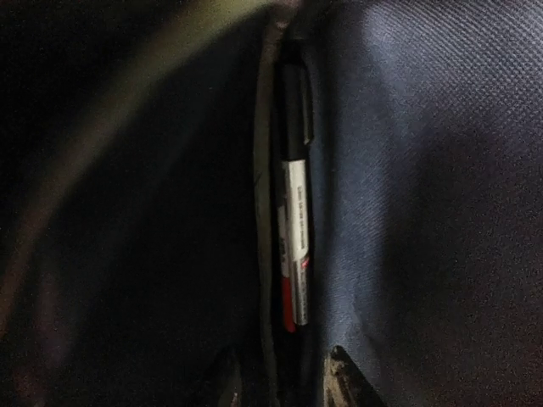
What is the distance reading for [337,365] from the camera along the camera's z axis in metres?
0.077

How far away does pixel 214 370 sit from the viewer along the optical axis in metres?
0.073

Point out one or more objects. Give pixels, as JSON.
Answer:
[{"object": "marker pen", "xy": [294, 229]}]
